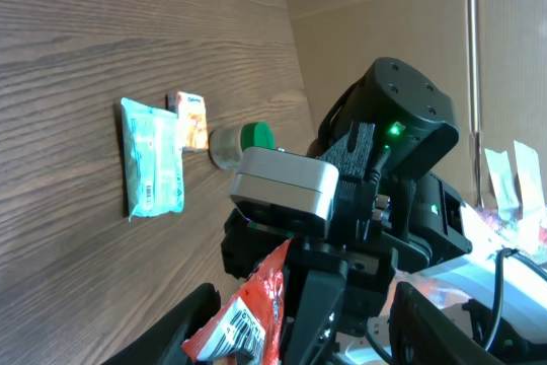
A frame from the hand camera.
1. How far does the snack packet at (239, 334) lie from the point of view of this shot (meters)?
0.086 m
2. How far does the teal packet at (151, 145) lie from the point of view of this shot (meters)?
0.372 m
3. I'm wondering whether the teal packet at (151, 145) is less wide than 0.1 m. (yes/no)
yes
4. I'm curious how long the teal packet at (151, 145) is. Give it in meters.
0.125 m
